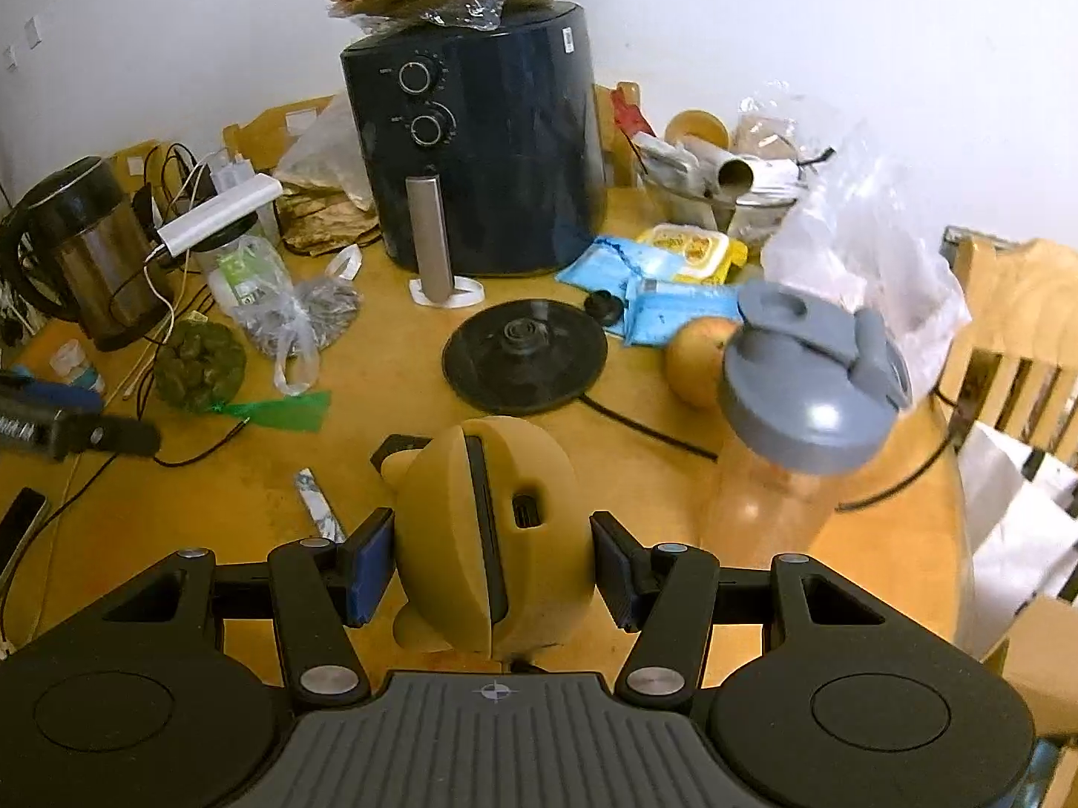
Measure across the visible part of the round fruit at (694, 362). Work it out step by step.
Actual span ≈ 6.8 cm
Edge pixels: (684, 400), (707, 317)
Span in the image = √((707 − 684)² + (400 − 317)²) = 86 px
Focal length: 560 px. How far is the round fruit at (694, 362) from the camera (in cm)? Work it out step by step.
Distance = focal length × actual span ÷ span in the image = 560 × 6.8 ÷ 86 = 44.3 cm
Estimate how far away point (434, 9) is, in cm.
38.5
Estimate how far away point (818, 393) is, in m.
0.197
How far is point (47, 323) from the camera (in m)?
0.701
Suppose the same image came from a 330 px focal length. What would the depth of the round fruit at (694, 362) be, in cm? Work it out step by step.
Distance = focal length × actual span ÷ span in the image = 330 × 6.8 ÷ 86 = 26.1 cm
